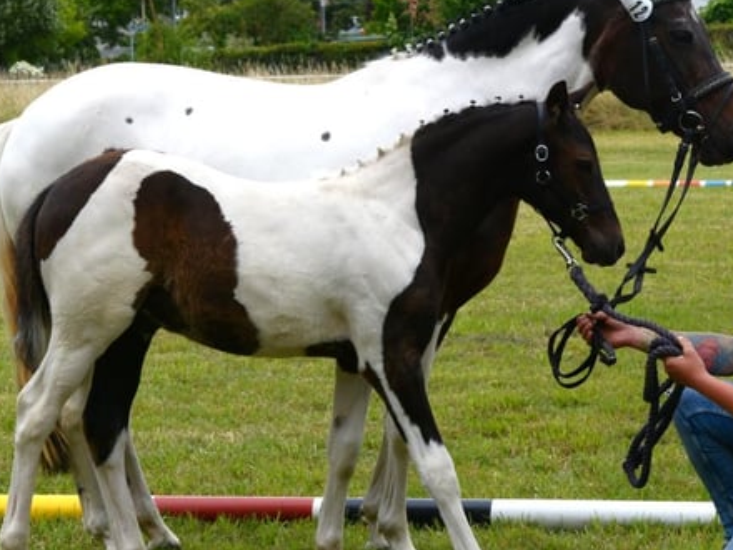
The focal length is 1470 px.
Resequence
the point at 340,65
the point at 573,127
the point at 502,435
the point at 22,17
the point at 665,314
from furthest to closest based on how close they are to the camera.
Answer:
the point at 22,17 > the point at 340,65 > the point at 665,314 > the point at 502,435 > the point at 573,127

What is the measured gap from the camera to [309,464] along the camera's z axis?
731 centimetres

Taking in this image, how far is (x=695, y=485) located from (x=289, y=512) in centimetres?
193

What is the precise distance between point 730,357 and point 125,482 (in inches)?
90.1

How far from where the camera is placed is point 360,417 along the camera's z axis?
554 centimetres

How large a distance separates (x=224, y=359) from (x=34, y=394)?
4.52m

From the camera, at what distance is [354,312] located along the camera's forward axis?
17.1ft

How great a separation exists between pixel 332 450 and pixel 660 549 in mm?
1364

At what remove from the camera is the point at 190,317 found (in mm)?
5265

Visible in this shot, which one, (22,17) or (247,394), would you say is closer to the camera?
(247,394)

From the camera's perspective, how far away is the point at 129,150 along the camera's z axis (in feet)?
18.7

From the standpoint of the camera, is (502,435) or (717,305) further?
(717,305)

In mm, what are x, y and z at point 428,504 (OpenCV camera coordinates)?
(268, 982, 6278)

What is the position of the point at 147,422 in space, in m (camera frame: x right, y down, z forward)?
(-1.22, 0.82, 8.20)

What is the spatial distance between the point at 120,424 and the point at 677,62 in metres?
2.62

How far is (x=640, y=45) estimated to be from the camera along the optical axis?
5.88 metres

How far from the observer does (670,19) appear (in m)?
5.85

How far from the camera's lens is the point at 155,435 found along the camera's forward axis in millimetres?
7889

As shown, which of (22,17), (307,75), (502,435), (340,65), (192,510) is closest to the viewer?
(192,510)

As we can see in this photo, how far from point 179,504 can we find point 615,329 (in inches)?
90.6

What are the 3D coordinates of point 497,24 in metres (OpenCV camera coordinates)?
(0.53, -1.02, 5.93)

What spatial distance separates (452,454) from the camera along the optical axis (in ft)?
24.1

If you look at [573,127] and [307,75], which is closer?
[573,127]
